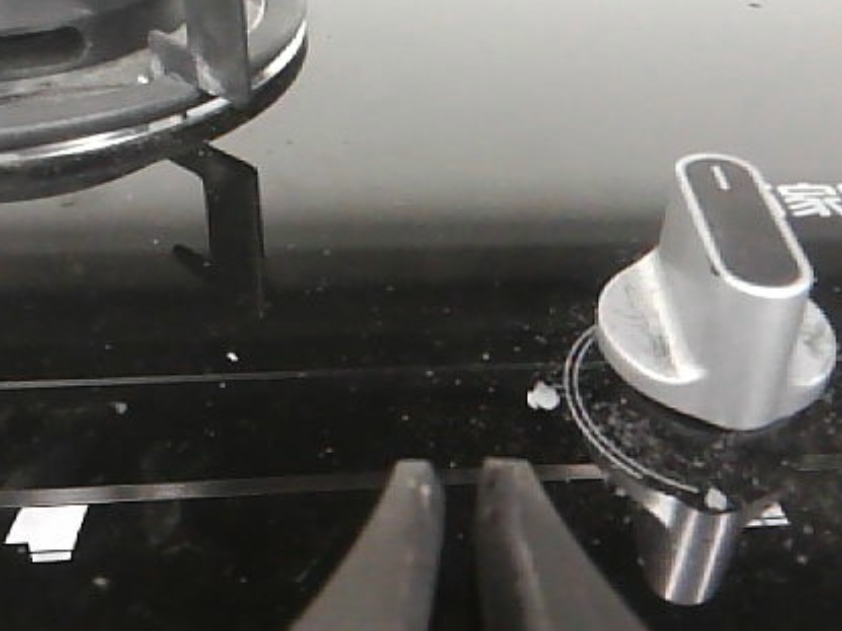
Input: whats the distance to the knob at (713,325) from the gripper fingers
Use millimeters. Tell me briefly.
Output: The knob at (713,325) sits 67 mm from the gripper's fingertips.
